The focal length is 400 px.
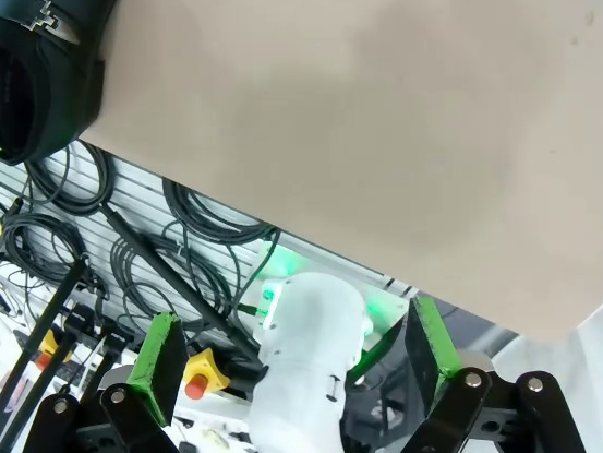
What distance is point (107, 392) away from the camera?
89 millimetres

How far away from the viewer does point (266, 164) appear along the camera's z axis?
0.32 metres

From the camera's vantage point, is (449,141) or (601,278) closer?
(449,141)

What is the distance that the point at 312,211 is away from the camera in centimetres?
34.2

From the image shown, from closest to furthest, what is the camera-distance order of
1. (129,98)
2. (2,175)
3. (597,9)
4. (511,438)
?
(511,438) → (597,9) → (129,98) → (2,175)

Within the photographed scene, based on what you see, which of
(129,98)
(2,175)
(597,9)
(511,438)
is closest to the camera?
(511,438)

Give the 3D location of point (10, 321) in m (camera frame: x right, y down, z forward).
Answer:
(-0.763, 0.252, 0.819)

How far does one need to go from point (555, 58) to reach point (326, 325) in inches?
16.26

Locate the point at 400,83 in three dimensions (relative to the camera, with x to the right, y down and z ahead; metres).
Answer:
(0.071, -0.101, 0.262)

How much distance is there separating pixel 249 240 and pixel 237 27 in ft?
1.12

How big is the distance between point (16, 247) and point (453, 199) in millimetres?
797

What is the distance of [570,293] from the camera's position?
338 mm

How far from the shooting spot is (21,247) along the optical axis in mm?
676

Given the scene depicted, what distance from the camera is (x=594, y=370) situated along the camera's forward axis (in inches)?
38.35

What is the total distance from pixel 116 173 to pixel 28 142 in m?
0.30

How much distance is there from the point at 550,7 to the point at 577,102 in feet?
0.24

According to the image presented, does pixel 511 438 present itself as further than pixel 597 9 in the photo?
No

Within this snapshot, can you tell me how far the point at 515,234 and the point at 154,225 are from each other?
50.4 centimetres

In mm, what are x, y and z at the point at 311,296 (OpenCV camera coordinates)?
(14, 97, 545)

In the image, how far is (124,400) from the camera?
0.285 feet

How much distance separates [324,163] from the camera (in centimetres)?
31.2

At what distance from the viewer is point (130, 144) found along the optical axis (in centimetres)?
33.5
